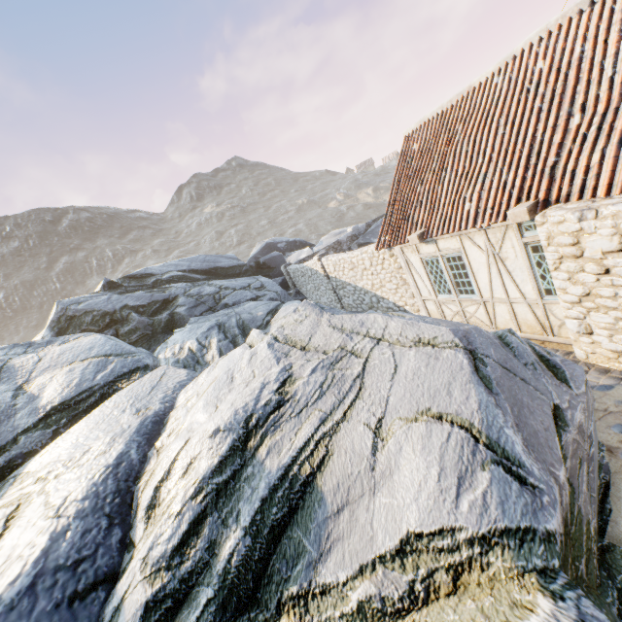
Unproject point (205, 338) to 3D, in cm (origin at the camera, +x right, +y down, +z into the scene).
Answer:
(-391, 103, 1152)

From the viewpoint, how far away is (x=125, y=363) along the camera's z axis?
8414 millimetres

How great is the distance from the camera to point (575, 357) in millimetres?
6219

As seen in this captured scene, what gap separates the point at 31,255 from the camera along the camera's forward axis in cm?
7494

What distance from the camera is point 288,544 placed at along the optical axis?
274 centimetres

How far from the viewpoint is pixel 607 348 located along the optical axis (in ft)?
17.9

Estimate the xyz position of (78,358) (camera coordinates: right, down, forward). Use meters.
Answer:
(-6.97, 1.41, 9.31)

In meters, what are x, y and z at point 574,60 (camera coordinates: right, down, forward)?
(4.95, -4.70, 5.84)

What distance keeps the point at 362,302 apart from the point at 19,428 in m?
12.1

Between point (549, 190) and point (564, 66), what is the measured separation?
2593mm

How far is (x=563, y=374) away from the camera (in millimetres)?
3277

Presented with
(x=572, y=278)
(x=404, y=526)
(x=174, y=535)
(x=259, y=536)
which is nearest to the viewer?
(x=404, y=526)

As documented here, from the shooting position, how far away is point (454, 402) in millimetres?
2744

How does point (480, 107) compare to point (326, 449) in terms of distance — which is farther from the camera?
point (480, 107)

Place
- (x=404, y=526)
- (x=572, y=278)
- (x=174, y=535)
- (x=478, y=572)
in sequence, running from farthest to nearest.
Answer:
(x=572, y=278) → (x=174, y=535) → (x=404, y=526) → (x=478, y=572)

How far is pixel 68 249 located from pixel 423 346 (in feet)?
323

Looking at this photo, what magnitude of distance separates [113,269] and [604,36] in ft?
286

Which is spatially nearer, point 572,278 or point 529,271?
point 572,278

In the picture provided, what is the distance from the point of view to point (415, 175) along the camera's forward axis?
9.73 meters

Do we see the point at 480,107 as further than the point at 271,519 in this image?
Yes

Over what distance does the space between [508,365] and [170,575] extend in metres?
3.71

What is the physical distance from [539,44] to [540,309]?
18.7ft

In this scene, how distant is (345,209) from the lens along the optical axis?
6856 cm
